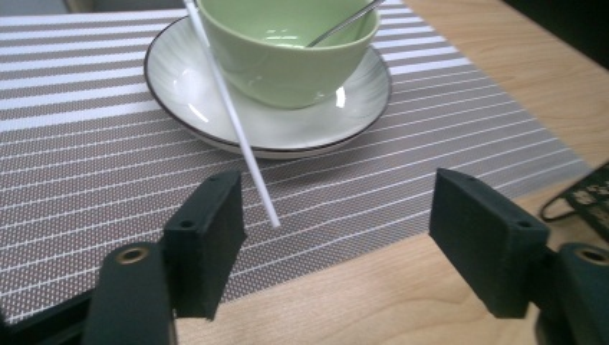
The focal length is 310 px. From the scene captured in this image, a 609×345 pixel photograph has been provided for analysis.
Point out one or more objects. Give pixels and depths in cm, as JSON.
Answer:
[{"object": "saucer", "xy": [186, 101], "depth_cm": 22.6}]

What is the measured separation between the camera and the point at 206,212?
0.077 m

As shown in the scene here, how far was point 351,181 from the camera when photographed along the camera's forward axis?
21.4 cm

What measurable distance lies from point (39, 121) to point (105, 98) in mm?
43

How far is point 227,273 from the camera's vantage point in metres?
0.089

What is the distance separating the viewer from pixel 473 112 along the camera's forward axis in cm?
28.0

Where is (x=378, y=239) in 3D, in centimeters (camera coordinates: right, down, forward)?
(4.5, 4.1, 19.0)

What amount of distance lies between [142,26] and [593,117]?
44.5 centimetres

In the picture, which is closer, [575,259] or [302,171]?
[575,259]

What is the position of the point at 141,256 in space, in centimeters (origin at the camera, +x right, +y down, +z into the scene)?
(-3.6, 1.8, 6.8)

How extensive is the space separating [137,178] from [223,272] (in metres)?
0.139

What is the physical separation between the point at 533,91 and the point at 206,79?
0.320 meters

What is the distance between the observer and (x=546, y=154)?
259 mm

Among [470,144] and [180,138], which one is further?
[470,144]

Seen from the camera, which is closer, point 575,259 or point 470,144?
point 575,259

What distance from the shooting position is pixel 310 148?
187mm

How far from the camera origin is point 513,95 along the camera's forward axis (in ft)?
1.005

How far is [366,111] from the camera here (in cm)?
23.5
